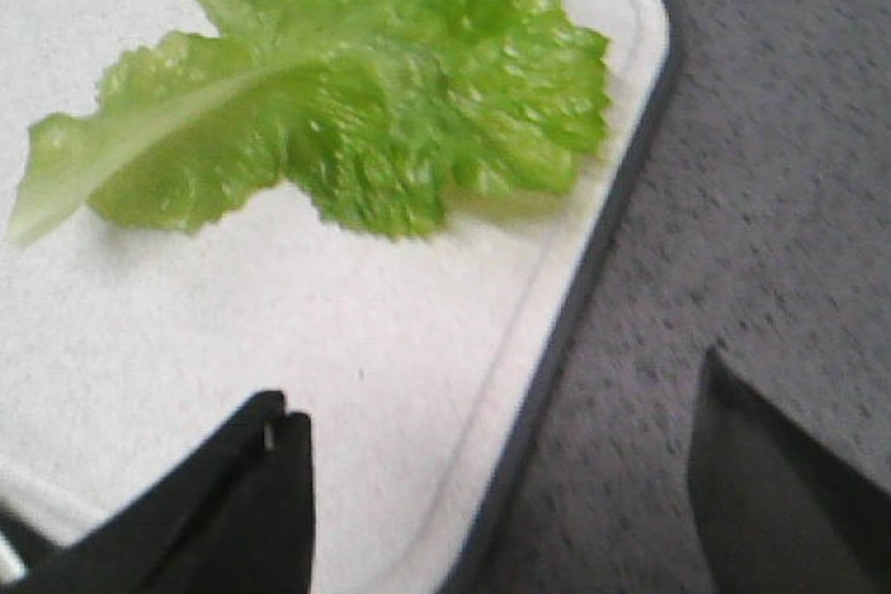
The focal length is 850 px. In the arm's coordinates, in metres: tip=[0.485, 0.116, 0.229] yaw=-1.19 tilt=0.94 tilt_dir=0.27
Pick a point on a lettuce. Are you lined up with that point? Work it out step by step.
Lettuce: pixel (348, 101)
Going straight down, the gripper lands at: (443, 577)
Error right in the picture ≈ -0.029 m
Error up in the picture ≈ 0.116 m
Picture right, in the arm's axes = (cos(yaw), sin(yaw)) = (cos(-1.19), sin(-1.19)) = (0.372, -0.928)
Picture up, in the arm's axes = (-sin(yaw), cos(yaw)) = (0.928, 0.372)
Move = error right × picture right + error up × picture up = -0.029 × (0.372, -0.928) + 0.116 × (0.928, 0.372) = (0.097, 0.070) m
Target = tip + move = (0.485, 0.116) + (0.097, 0.070) = (0.582, 0.186) m
Length of the move = √(0.097² + 0.070²) = 0.120 m
Lined up (within 0.02 m)? 0.120 ≥ 0.02, so no
